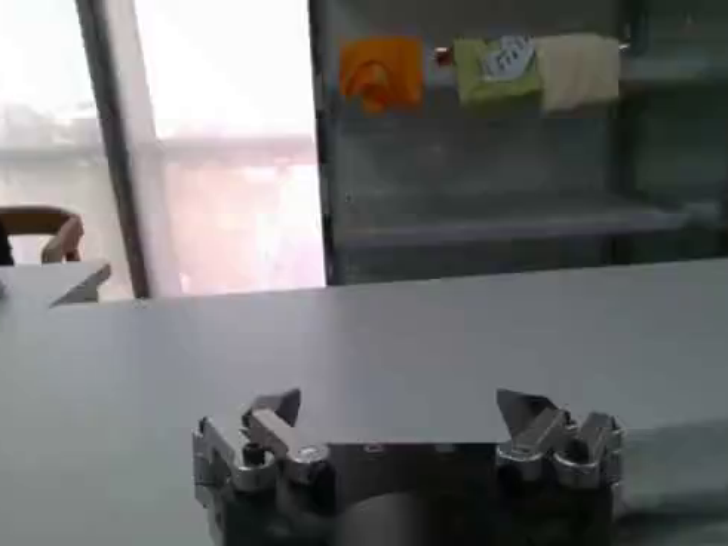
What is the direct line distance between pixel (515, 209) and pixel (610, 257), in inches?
Straight line: 20.2 inches.
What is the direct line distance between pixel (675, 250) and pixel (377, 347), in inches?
Straight line: 46.9 inches.
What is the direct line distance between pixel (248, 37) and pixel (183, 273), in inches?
Straight line: 32.9 inches.
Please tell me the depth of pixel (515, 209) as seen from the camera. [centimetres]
Approximately 131.6 centimetres.
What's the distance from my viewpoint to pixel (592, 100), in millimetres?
Maybe 1124 millimetres.
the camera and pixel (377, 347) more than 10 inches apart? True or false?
True
